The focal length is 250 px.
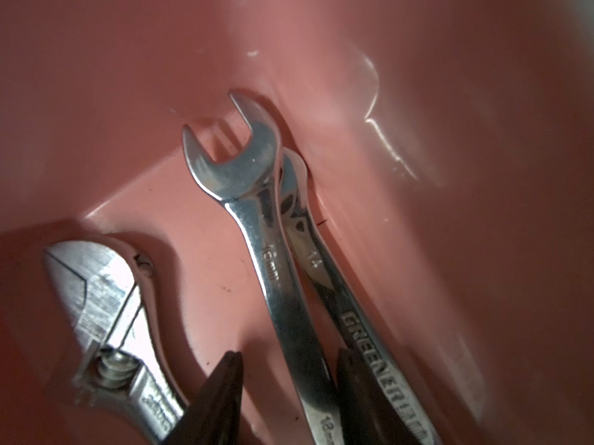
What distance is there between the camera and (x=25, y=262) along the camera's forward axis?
95 millimetres

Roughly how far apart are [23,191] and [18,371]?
0.067 meters

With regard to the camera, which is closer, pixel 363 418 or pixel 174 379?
pixel 363 418

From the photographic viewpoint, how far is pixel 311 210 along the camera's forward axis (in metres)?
0.096

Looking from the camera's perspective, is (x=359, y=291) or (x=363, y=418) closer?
(x=363, y=418)

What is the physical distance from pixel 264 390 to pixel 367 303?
5.3cm

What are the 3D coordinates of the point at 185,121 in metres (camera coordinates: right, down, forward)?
(-0.039, -0.033, 0.085)

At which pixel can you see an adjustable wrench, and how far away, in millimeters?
(109, 300), 89 millimeters

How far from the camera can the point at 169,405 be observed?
88mm

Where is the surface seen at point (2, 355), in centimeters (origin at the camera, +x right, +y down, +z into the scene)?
(-10.9, 4.6, 8.9)

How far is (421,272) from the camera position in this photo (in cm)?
9.7

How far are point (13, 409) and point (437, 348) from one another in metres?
0.159

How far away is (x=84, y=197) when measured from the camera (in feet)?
0.294

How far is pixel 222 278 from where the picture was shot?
0.100 meters

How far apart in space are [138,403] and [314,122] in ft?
0.375

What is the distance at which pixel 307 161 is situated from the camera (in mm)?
93

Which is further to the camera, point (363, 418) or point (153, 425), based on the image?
point (153, 425)

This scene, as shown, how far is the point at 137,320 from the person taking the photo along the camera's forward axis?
0.089 meters
